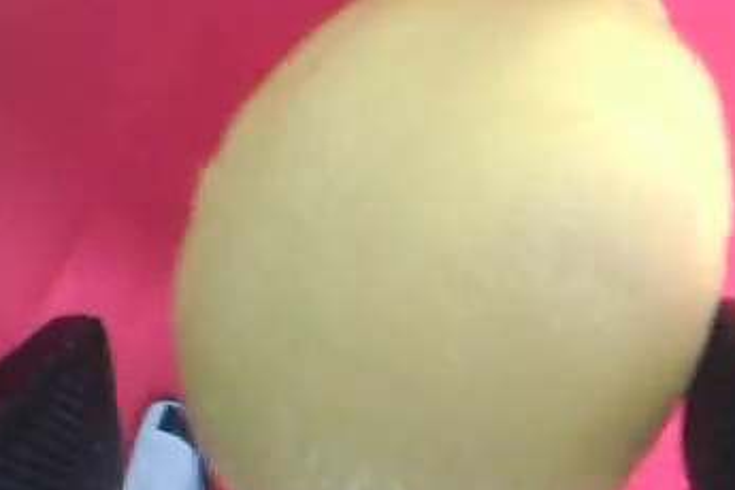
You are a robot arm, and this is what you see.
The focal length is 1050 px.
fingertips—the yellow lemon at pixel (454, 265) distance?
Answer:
2.9 cm
